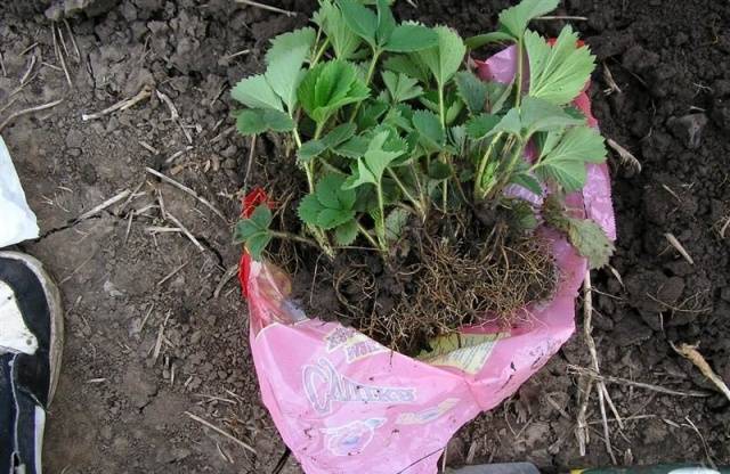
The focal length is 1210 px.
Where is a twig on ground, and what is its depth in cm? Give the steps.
Pixel: (591, 377)
Opposite edges: (586, 270), (614, 464)
Size in the image = √((614 - 586)² + (464 - 270)²) = 196 px
True size ≈ 14.6 cm
Distance = focal length · true size / size in the image = 1210 · 14.6 / 196 = 90.1 cm
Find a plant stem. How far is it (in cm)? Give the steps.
Pixel: (367, 79)
Opposite edges: (351, 121), (379, 49)
Size in the image = √((379 - 351)² + (121 - 49)²) = 77 px
True size ≈ 5.1 cm
Distance = focal length · true size / size in the image = 1210 · 5.1 / 77 = 80.1 cm
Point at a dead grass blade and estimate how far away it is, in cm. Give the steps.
Pixel: (188, 191)
Opposite edges: (145, 168), (227, 220)
Size in the image = √((227 - 145)² + (220 - 168)²) = 97 px
True size ≈ 7.3 cm
Distance = focal length · true size / size in the image = 1210 · 7.3 / 97 = 91.1 cm
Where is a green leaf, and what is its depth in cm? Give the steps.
Pixel: (289, 63)
Opposite edges: (286, 108), (295, 30)
Size in the image = √((295 - 286)² + (108 - 30)²) = 79 px
True size ≈ 5.1 cm
Distance = focal length · true size / size in the image = 1210 · 5.1 / 79 = 78.1 cm
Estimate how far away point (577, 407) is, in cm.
91.5
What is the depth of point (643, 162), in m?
0.91
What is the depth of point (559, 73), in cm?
78.8
